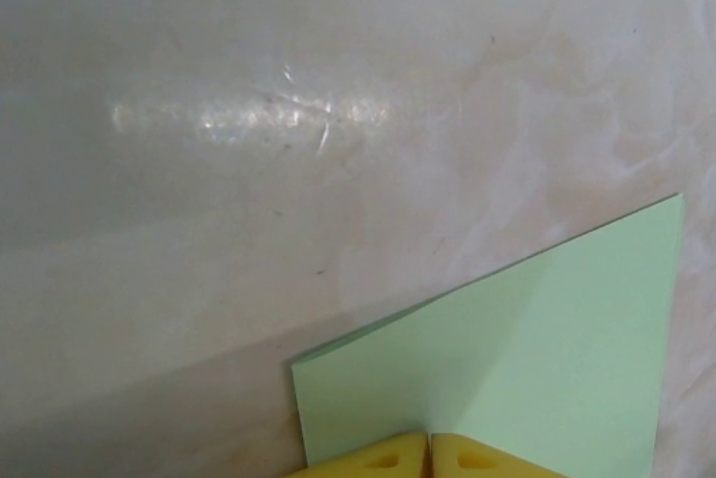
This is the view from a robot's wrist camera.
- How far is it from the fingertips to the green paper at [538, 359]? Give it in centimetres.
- 2.9 centimeters
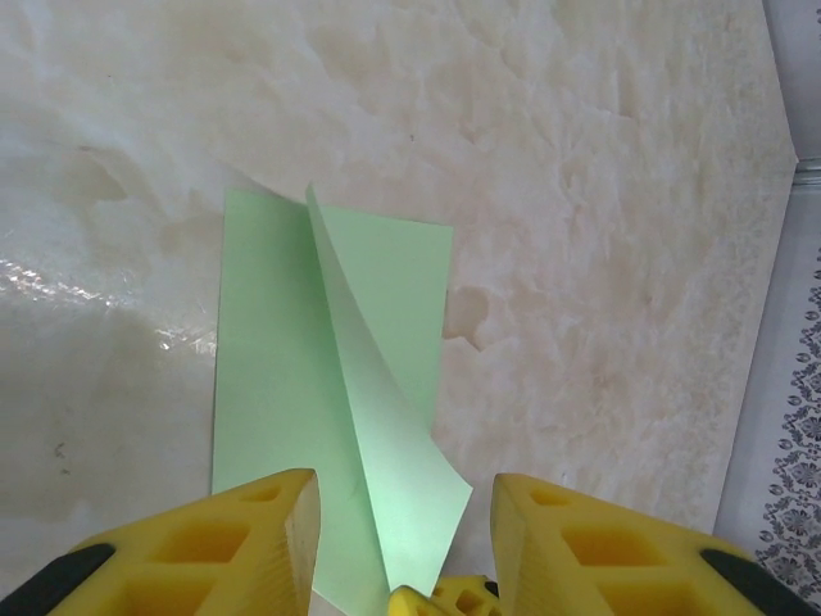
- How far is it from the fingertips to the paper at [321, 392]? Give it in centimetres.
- 9.1 centimeters
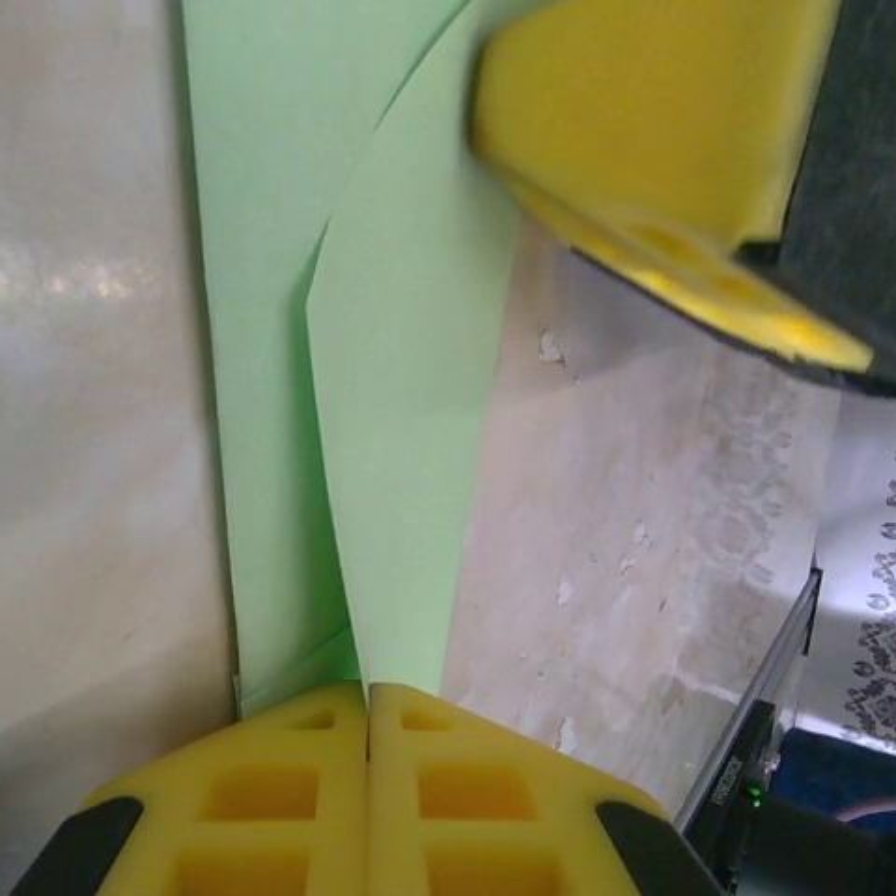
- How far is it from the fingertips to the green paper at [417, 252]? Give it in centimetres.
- 6.0 centimeters
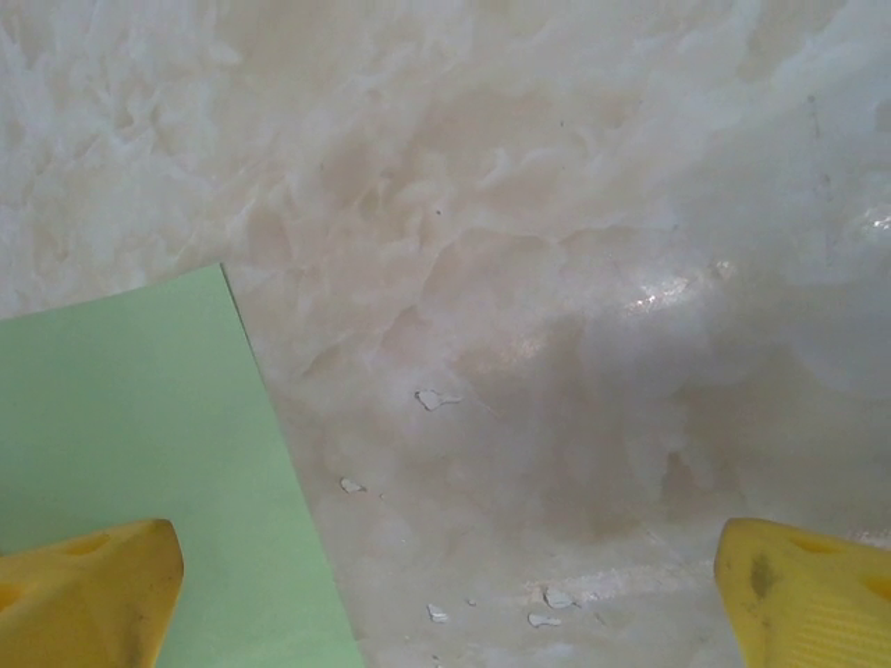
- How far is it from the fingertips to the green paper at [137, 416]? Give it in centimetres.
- 22.7 centimeters
